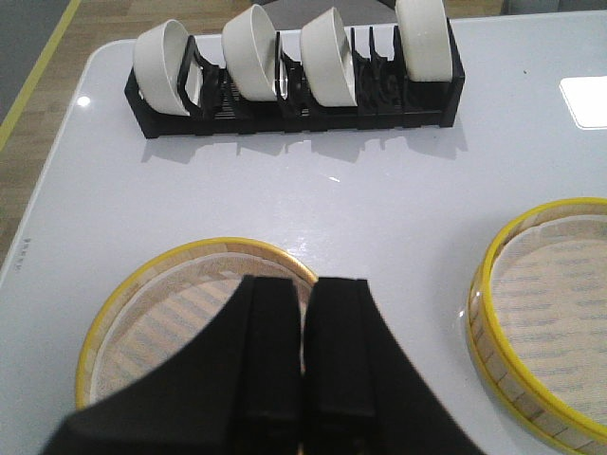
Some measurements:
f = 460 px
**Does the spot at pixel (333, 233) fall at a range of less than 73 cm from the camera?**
yes

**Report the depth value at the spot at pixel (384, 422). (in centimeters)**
The spot at pixel (384, 422) sits about 7.0 cm away.

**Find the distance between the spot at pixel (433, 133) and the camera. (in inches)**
23.2 in, roughly.

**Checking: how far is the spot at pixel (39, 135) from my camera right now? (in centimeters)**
The depth is 183.7 cm.

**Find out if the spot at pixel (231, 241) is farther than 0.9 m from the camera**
no

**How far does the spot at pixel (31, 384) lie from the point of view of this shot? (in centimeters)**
Estimated at 43.5 cm.

